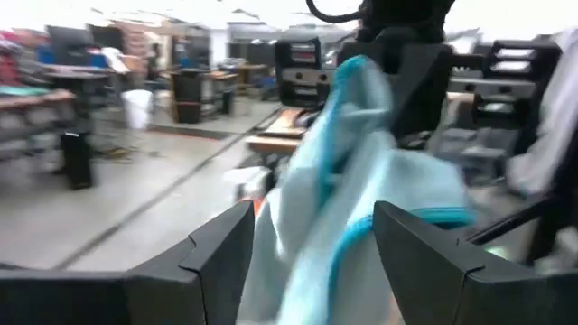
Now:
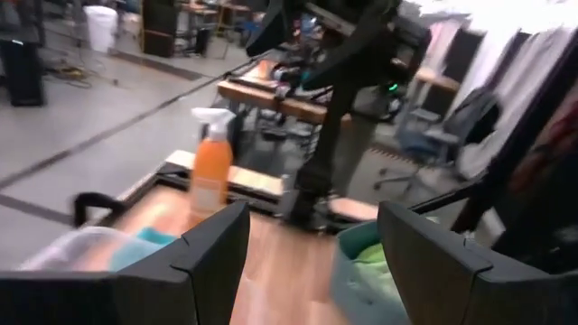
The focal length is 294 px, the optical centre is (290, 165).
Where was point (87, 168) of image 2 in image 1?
[135, 238]
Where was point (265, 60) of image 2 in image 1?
[289, 109]
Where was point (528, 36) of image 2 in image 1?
[549, 36]
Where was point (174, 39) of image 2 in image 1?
[202, 105]
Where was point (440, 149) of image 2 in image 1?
[485, 166]
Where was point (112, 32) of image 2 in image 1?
[148, 110]
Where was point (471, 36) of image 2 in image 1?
[489, 48]
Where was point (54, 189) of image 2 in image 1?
[108, 263]
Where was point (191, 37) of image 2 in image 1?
[216, 101]
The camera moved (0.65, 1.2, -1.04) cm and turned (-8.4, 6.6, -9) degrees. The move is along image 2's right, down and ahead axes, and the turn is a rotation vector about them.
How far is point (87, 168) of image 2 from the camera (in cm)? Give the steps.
Same point in image 1: (135, 238)
Lens distortion: small
Corrected for the turn = (135, 238) rotated by (8.4, -6.6, 9) degrees = (86, 168)
Parallax in x = 86 − 87 = -1 px, too small to triangulate
Depth by eye ≈ 210.2 cm
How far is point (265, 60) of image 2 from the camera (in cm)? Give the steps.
Same point in image 1: (289, 109)
Lens distortion: small
Corrected for the turn = (289, 109) rotated by (8.4, -6.6, 9) degrees = (267, 60)
Parallax in x = 267 − 265 = 2 px, too small to triangulate
Depth by eye ≈ 238.1 cm
